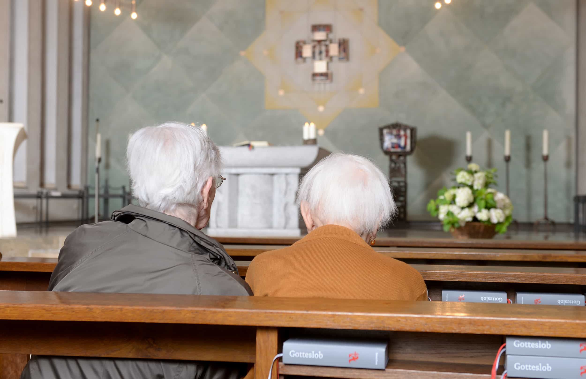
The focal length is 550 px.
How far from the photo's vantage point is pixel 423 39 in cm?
800

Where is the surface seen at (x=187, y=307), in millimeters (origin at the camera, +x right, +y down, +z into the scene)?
(-190, 214, 1001)

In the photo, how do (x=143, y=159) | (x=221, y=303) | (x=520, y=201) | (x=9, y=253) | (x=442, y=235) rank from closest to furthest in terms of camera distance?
(x=221, y=303) < (x=143, y=159) < (x=9, y=253) < (x=442, y=235) < (x=520, y=201)

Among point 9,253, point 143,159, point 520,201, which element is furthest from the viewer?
point 520,201

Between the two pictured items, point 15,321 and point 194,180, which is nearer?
point 15,321

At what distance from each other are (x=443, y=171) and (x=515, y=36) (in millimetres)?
2126

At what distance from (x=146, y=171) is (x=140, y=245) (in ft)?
0.81

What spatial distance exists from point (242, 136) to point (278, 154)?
3962 millimetres

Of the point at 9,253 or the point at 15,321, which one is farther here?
the point at 9,253

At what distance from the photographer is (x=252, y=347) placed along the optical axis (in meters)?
1.14

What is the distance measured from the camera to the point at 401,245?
318cm

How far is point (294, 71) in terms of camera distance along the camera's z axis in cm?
828

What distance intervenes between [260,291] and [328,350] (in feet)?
1.23

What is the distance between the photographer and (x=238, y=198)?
468 cm

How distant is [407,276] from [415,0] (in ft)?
24.5

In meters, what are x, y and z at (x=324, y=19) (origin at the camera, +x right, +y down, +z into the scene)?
(0.47, -2.53, 8.23)

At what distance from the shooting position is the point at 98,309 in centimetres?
102

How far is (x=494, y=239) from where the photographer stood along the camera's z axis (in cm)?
380

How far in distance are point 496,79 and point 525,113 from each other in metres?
0.63

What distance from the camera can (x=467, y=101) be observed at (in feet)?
25.7

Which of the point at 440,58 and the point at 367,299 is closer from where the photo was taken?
the point at 367,299

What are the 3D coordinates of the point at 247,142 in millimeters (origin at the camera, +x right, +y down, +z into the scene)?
(-376, -387, 4582)

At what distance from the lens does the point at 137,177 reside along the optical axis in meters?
1.47
